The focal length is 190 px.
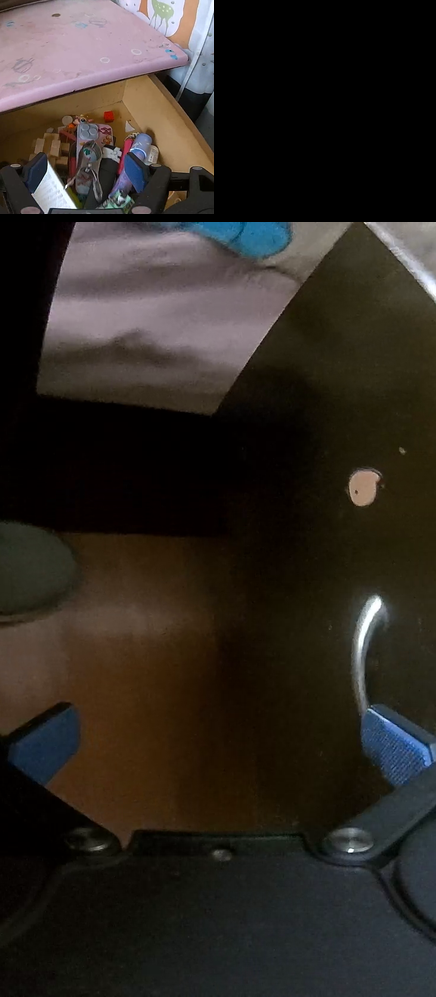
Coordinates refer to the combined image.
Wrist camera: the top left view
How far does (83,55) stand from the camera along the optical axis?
0.291 m

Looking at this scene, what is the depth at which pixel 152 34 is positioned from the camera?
0.362m

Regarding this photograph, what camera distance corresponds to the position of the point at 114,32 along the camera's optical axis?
0.351 metres

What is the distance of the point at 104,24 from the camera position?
373mm

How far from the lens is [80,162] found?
0.325 meters

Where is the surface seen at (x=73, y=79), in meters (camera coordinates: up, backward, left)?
(0.038, -0.251, 0.045)

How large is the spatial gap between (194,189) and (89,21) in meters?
0.387

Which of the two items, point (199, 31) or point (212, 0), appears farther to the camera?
point (199, 31)

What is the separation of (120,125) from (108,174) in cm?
14.6

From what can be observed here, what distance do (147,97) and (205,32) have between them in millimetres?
174

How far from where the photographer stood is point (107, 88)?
432mm

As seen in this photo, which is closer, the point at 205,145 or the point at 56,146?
the point at 205,145

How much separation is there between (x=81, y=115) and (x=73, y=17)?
233 millimetres

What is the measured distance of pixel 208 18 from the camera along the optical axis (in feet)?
0.907

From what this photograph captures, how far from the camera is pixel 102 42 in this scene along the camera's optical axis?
0.322 m

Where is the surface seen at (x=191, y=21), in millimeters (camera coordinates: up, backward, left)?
(159, -304, -162)

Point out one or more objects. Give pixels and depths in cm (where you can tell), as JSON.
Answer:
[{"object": "white paper slip", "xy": [54, 189]}, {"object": "open drawer", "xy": [176, 119], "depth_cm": 30.8}]
